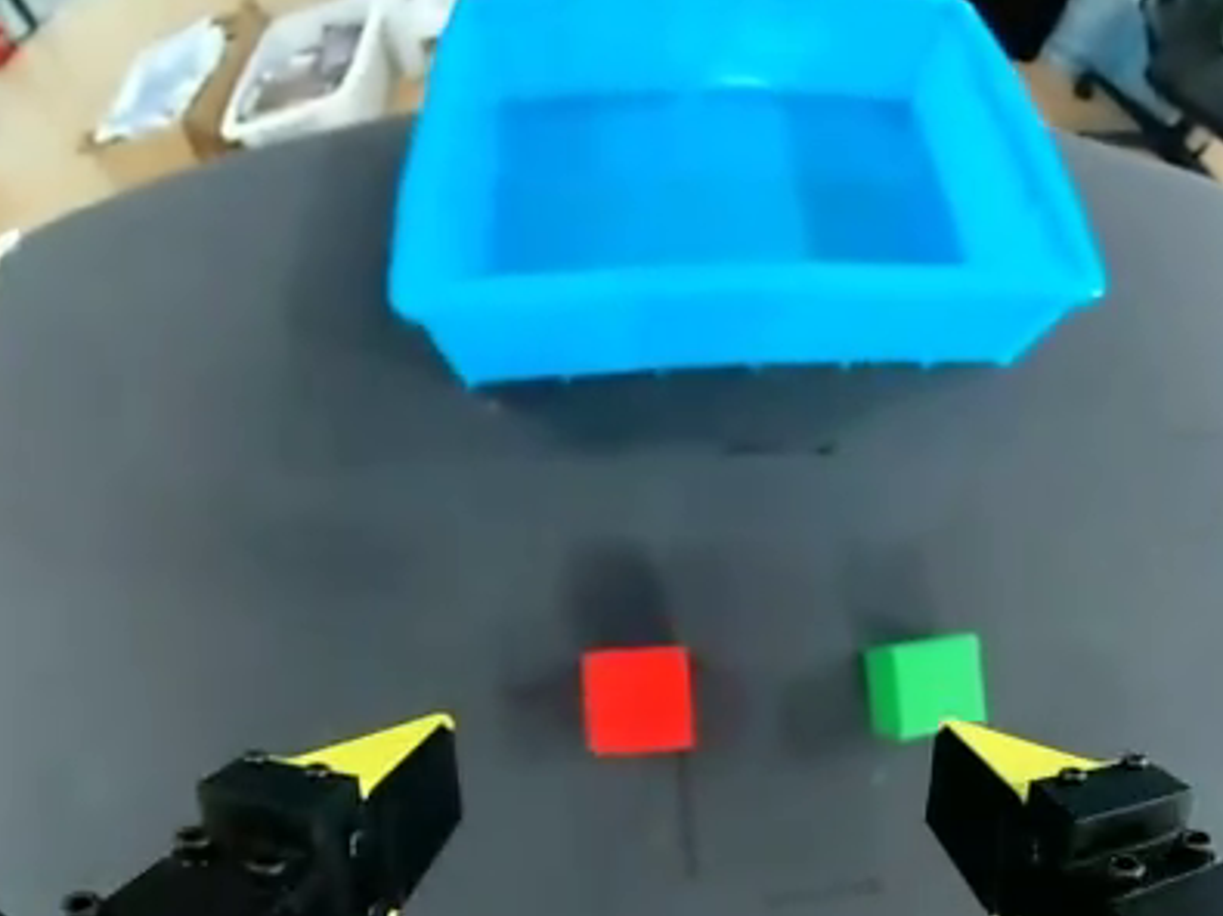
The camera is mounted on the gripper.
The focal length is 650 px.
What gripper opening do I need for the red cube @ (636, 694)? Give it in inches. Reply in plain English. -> Somewhere near 1.3 inches.
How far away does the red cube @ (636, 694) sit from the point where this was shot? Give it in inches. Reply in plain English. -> 7.2 inches, roughly.
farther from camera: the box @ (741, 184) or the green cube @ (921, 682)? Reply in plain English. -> The box is further.
